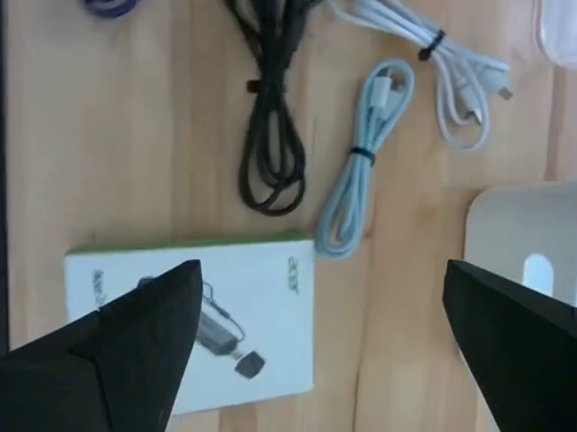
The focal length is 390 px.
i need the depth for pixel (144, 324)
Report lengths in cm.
7.2
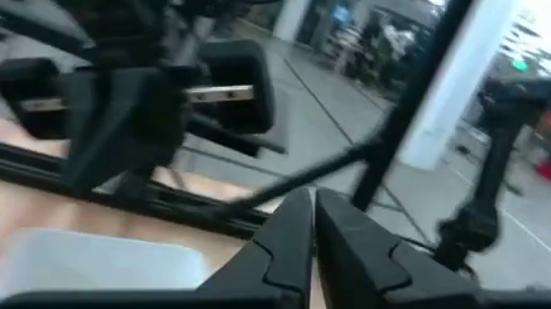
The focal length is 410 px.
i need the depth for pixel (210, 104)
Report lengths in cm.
26.5
